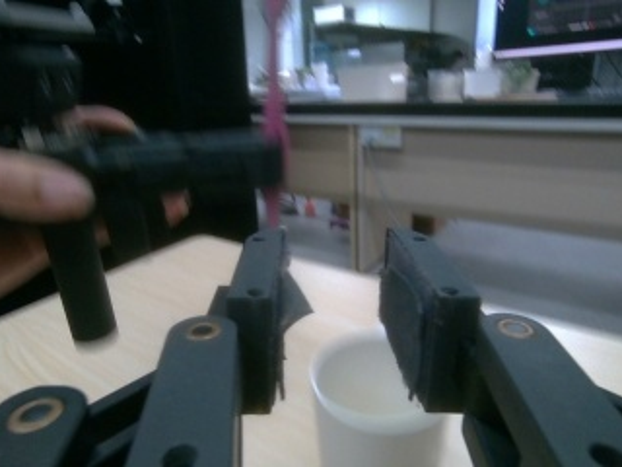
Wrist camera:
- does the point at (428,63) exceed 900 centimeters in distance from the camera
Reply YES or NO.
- NO
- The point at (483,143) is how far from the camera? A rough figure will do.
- The point at (483,143) sits about 145 centimeters away.
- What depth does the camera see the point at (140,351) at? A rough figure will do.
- The point at (140,351) sits about 43 centimeters away.
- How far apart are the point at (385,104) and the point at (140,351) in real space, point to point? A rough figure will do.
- 95 centimeters or so.
